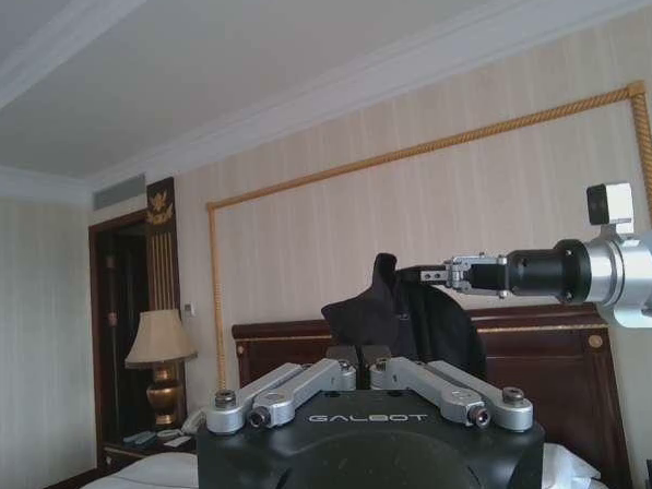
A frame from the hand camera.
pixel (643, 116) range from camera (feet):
5.2
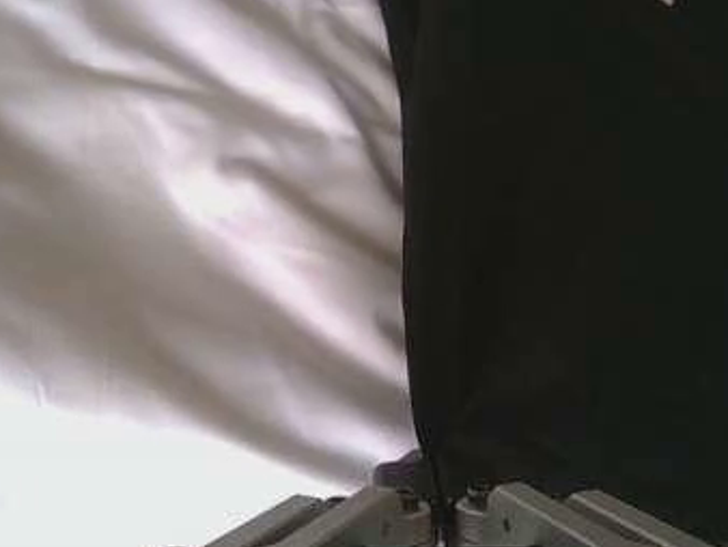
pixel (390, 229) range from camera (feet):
1.0
